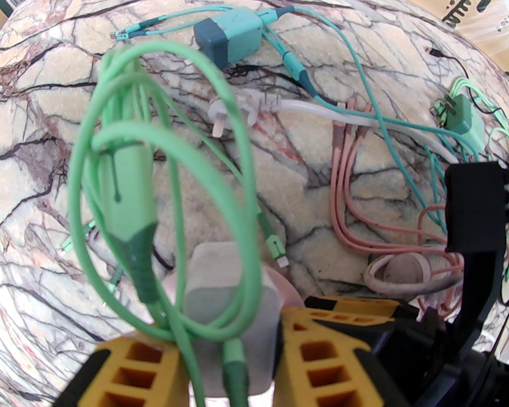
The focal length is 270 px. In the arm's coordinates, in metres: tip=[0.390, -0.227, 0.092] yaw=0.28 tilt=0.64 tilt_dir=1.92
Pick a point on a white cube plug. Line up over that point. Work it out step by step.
White cube plug: pixel (226, 286)
Spot straight below the gripper: (218, 318)
Offset right in the image ≈ 0.003 m
Offset up in the image ≈ 0.016 m
Image right, in the arm's axes = (cos(yaw), sin(yaw)) = (cos(0.28), sin(0.28)) = (0.961, 0.276)
Image up, in the arm's axes = (-sin(yaw), cos(yaw)) = (-0.276, 0.961)
Move = offset right · image right + offset up · image up = 0.003 · (0.961, 0.276) + 0.016 · (-0.276, 0.961) = (-0.002, 0.016) m
Goal = tip + move = (0.390, -0.227) + (-0.002, 0.016) = (0.388, -0.211) m
Distance to move = √((-0.002)² + 0.016²) = 0.016 m
Lined up before the move (within 0.02 m)? 0.016 < 0.02, so yes
